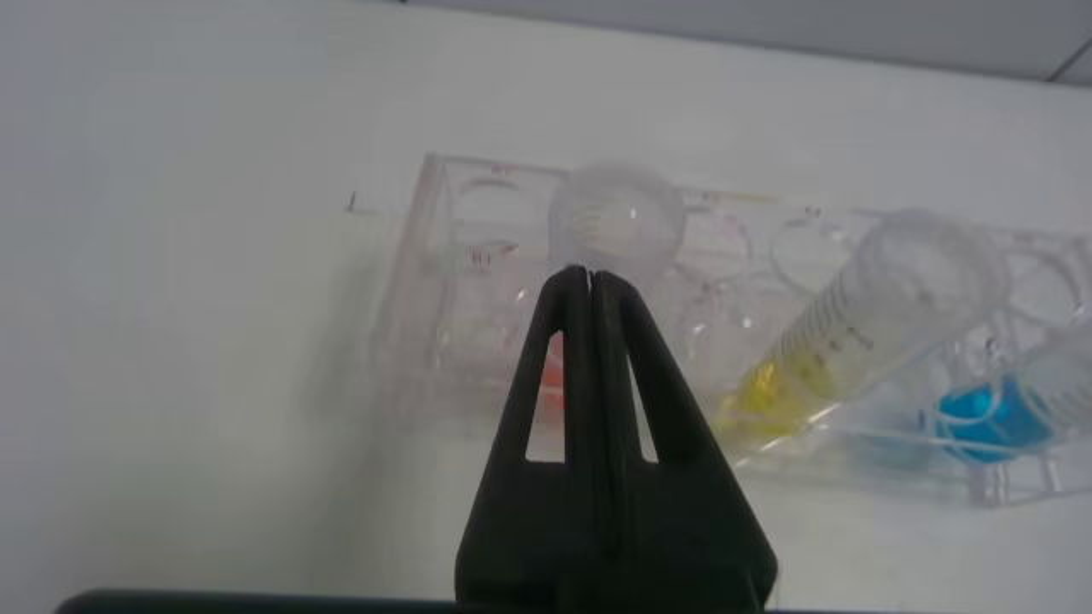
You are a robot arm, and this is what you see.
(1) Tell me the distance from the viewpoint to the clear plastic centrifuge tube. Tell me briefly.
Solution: Looking through the camera, the clear plastic centrifuge tube is about 120 millimetres away.
